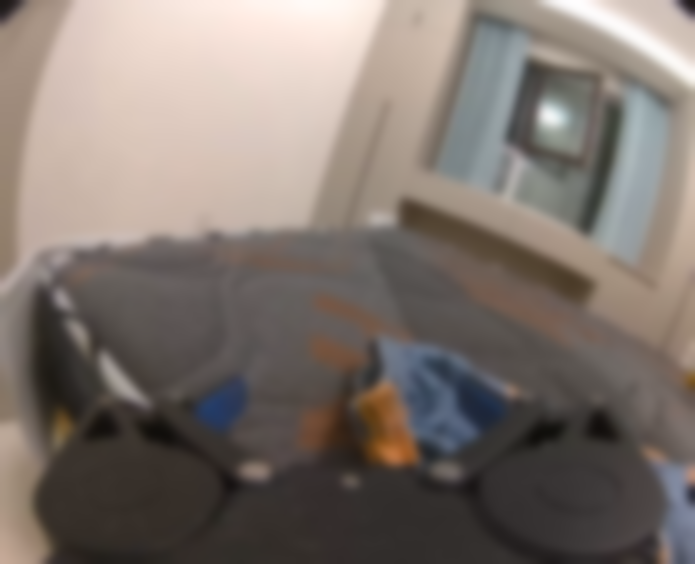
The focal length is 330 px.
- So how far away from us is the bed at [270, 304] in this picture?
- 30.2 cm
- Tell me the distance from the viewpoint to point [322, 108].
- 176.8 cm
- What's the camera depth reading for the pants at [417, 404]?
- 18.9 cm
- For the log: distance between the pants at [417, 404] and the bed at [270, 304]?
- 17.4 cm
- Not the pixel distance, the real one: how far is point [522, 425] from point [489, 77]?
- 273.4 cm
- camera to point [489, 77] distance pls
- 191.3 cm
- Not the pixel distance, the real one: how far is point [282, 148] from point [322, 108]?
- 41.0 cm
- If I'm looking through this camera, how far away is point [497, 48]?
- 181.3 cm
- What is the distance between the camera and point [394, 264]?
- 65.6 cm
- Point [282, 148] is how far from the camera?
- 166.2 cm
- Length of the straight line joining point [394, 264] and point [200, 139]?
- 111.9 cm
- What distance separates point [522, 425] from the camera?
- 7.6 cm
